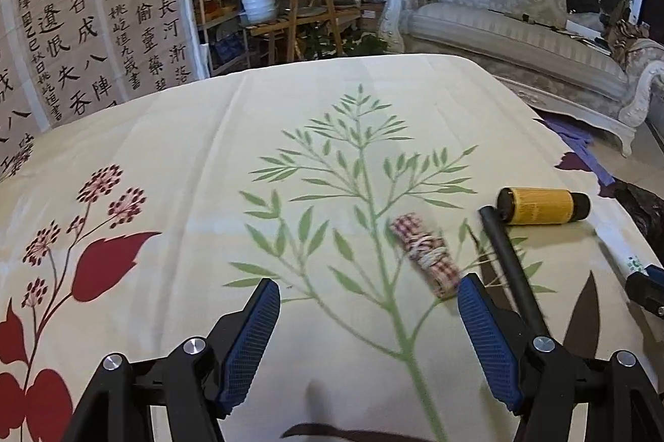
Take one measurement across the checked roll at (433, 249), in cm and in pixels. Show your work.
True size ≈ 2.0 cm
Opposite edges: (415, 263), (445, 241)
Size in the image = sqrt((445 - 415)^2 + (263 - 241)^2) = 37 px
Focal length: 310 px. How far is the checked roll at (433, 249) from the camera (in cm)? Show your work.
Distance = focal length * true size / size in the image = 310 * 2.0 / 37 = 16.8 cm
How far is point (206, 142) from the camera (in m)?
0.248
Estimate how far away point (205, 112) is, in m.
0.289
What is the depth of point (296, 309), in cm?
14.8
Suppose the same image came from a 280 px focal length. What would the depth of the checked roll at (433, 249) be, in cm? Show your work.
Distance = focal length * true size / size in the image = 280 * 2.0 / 37 = 15.1 cm
